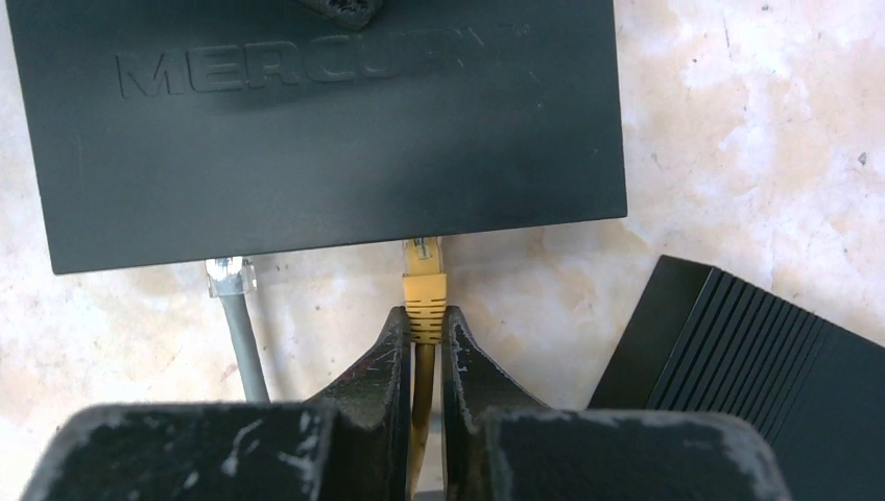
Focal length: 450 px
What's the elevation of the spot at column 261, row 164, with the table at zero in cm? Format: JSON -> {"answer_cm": 2.5}
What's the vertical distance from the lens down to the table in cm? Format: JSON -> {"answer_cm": 15.0}
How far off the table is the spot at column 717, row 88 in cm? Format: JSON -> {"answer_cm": 0.0}
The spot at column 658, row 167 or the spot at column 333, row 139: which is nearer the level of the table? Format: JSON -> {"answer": "spot at column 658, row 167"}
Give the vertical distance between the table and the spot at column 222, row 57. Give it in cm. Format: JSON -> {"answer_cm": 2.5}
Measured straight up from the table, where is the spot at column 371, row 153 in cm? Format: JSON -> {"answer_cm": 2.5}
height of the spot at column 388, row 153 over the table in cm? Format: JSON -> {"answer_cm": 2.5}
